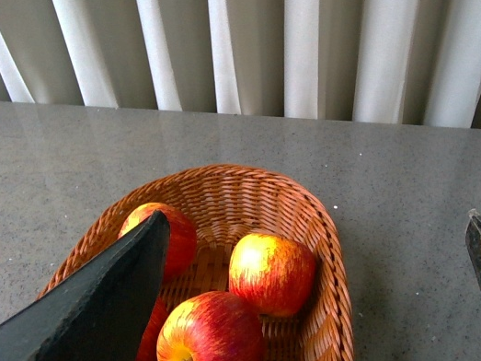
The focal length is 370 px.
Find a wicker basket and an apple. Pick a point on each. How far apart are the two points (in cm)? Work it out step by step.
Wicker basket: at (231, 201), depth ~ 43.0 cm
Apple: at (214, 328), depth ~ 23.8 cm
Gap in the image plane ~ 5.7 cm
Depth gap = 43.0 - 23.8 = 19.2 cm
Distance = sqrt(gap in the image plane**2 + depth gap**2) = sqrt(5.7**2 + 19.2**2) = 20.0 cm
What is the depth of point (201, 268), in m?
0.374
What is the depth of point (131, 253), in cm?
8.0
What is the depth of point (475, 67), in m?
0.600
